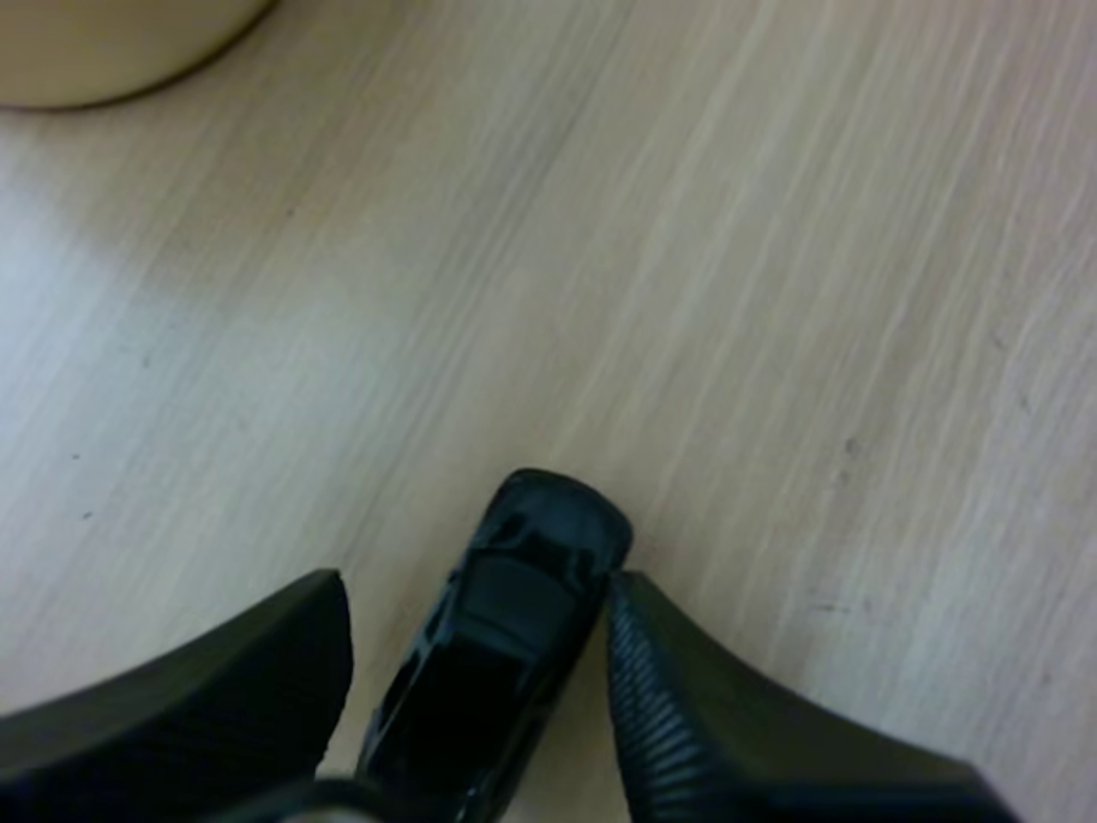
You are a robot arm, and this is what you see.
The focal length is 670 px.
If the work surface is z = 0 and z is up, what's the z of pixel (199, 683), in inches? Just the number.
2.5
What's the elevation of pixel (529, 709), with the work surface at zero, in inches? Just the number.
0.7
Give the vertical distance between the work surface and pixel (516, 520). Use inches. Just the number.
0.6
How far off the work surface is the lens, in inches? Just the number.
5.4
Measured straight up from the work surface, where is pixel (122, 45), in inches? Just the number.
0.8
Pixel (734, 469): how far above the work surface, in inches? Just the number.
0.0
